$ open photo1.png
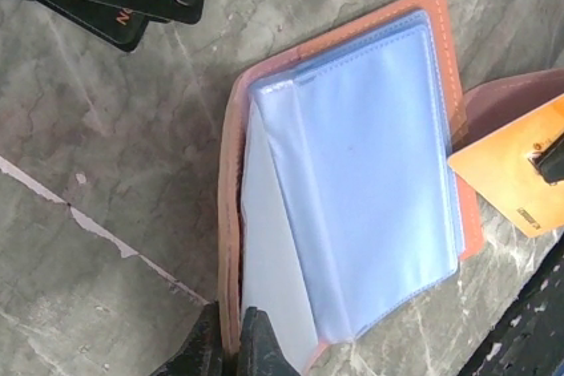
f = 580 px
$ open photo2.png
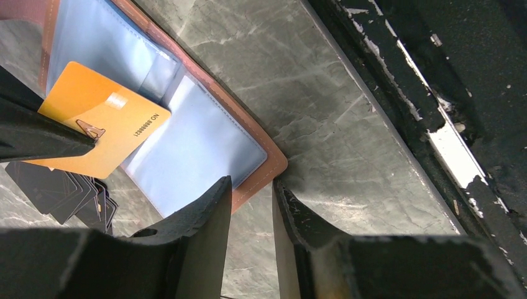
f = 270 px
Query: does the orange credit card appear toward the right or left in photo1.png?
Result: Right
